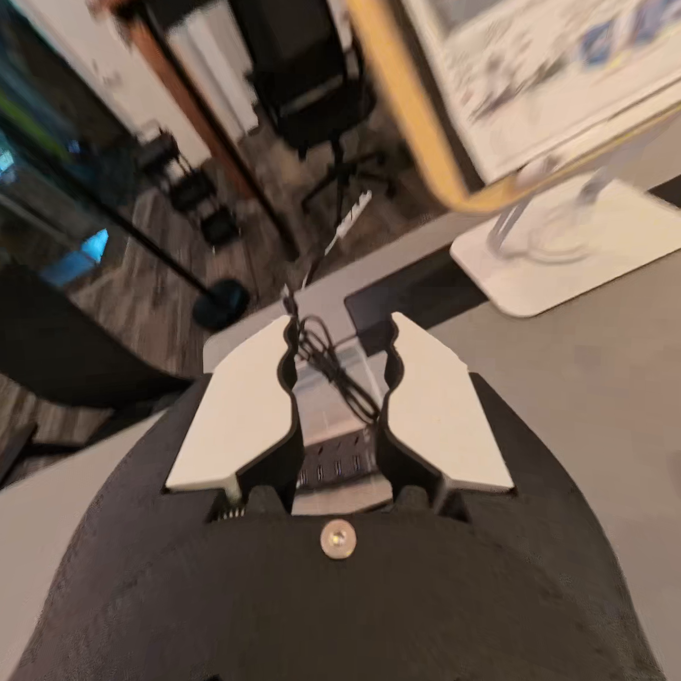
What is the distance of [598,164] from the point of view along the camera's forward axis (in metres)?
0.414

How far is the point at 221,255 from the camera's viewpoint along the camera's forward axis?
2.167 m

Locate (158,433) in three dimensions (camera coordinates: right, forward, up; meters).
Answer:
(-0.046, 0.072, -0.023)

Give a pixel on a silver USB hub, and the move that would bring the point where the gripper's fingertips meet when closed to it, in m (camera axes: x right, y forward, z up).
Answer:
(331, 427), offset (-0.011, 0.219, -0.121)

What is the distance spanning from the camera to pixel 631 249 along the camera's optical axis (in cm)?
33.4

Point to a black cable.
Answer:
(331,365)

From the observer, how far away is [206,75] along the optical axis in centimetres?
273.7

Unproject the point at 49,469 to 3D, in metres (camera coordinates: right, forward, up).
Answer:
(-0.701, 0.687, -0.309)

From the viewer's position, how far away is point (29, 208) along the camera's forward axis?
2967mm

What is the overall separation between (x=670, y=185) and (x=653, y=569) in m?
0.433

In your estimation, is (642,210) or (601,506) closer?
(601,506)

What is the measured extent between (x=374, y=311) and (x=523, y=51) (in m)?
0.288

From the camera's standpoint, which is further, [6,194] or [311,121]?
[6,194]

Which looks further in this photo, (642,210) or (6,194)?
(6,194)

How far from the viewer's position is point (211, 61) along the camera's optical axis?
266.4 centimetres

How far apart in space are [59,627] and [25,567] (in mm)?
894

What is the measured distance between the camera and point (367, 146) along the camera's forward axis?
7.258 ft

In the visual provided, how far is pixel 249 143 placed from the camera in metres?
3.111

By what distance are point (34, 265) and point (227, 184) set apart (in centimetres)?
258.3
